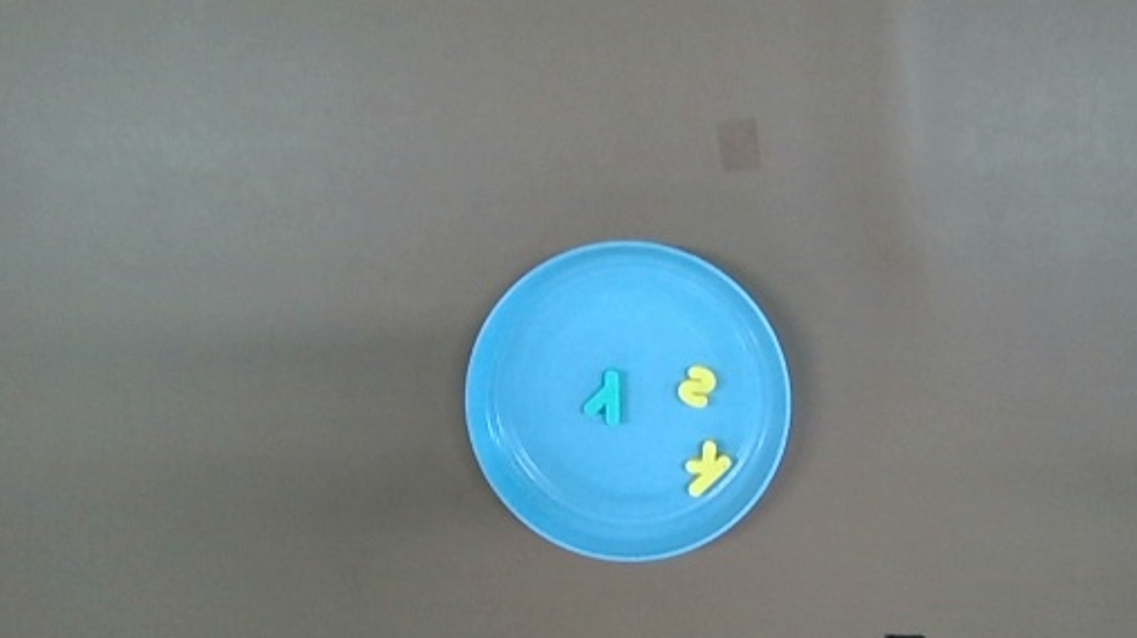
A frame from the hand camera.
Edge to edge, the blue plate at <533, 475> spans 19.9 centimeters.
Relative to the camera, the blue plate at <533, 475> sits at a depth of 54.9 centimeters.
